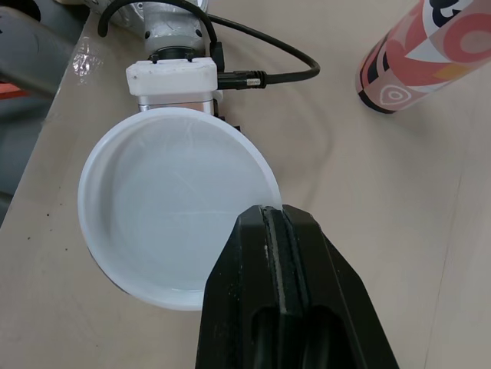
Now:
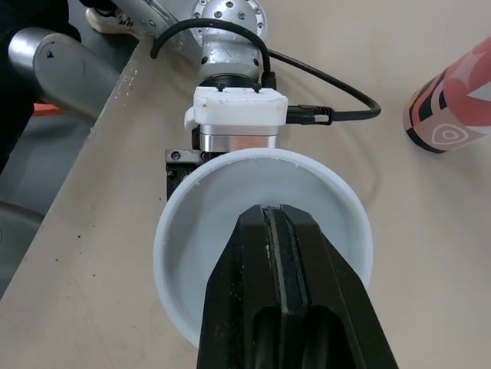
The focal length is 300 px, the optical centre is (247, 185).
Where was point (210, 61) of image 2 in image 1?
[153, 35]
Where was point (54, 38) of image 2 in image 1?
[1, 12]
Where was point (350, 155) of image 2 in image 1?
[304, 120]
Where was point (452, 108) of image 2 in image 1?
[393, 69]
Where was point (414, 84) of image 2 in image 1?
[365, 46]
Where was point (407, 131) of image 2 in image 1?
[359, 93]
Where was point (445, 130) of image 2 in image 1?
[390, 91]
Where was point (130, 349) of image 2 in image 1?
[106, 312]
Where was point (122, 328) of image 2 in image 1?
[98, 294]
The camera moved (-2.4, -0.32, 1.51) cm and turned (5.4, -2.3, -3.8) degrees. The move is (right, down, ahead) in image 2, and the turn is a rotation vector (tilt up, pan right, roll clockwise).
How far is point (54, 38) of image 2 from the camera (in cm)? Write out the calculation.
Same point in image 1: (1, 12)
Lens distortion: small
Corrected for the turn = (1, 12) rotated by (-5.4, 2.3, 3.8) degrees = (42, 38)
Disparity in x = 42 - 54 = -12 px
Pixels from centre = 42 - 247 = -205 px
Depth = (focal length * move right - pixels from centre * move ahead) / disparity = (300 * (-2.4) - (-205) * 1.51) / (-12) = (-720 - (-309.55)) / (-12) = -410.45 / (-12) = 34.2 cm
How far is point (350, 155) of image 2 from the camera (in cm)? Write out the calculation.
Same point in image 1: (304, 120)
Lens distortion: small
Corrected for the turn = (304, 120) rotated by (-5.4, 2.3, 3.8) degrees = (319, 153)
Disparity in x = 319 - 350 = -31 px
Pixels from centre = 319 - 247 = 72 px
Depth = (focal length * move right - pixels from centre * move ahead) / disparity = (300 * (-2.4) - 72 * 1.51) / (-31) = (-720 - 108.72) / (-31) = -828.72 / (-31) = 26.7 cm
